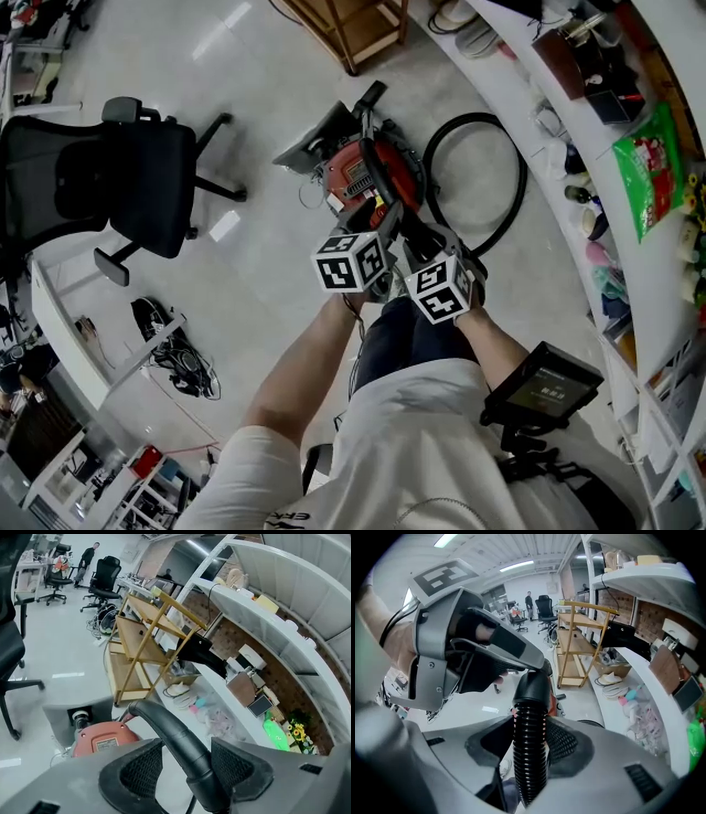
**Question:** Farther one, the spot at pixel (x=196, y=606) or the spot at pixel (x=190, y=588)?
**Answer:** the spot at pixel (x=196, y=606)

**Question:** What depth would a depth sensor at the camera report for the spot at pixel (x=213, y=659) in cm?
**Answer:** 66.7 cm

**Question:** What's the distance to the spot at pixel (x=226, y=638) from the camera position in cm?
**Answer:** 110.8 cm

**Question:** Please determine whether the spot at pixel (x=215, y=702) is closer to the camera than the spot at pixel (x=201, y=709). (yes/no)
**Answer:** no

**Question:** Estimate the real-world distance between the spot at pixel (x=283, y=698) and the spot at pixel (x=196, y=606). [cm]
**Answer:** 155.6 cm

